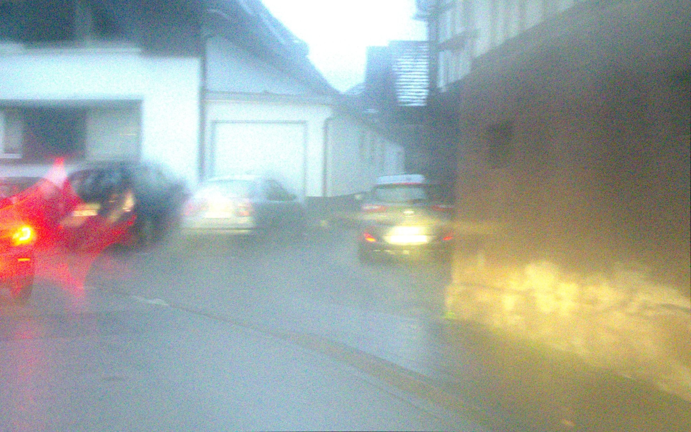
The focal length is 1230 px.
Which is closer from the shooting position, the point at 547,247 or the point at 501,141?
the point at 547,247

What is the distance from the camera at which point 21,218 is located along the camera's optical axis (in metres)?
14.8

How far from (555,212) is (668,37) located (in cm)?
263

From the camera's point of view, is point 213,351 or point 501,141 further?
point 501,141

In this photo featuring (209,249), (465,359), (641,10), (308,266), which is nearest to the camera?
(641,10)

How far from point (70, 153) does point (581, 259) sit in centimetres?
2138

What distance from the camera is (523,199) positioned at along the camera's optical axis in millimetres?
11512

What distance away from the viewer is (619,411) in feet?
27.1

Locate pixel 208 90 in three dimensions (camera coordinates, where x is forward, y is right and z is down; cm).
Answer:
(2888, -316, -281)

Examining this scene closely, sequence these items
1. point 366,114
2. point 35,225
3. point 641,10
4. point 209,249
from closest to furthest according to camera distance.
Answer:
point 641,10, point 35,225, point 209,249, point 366,114

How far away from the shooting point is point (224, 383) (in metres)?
9.52

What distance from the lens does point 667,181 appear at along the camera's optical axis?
8388mm

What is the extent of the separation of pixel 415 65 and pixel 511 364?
2553 inches

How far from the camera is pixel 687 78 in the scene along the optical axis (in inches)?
317

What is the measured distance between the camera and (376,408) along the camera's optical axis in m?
8.56

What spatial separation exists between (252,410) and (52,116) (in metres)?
22.2

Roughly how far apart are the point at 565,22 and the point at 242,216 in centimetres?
1299

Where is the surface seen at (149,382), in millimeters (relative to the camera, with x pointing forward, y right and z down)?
(9775, -1539, 1349)

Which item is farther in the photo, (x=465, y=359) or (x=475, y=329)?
(x=475, y=329)

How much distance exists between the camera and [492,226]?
12.4 m

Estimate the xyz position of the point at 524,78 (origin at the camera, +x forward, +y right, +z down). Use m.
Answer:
(11.37, 1.67, -1.22)

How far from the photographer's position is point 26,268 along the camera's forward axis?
14903 millimetres

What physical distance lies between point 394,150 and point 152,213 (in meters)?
14.4
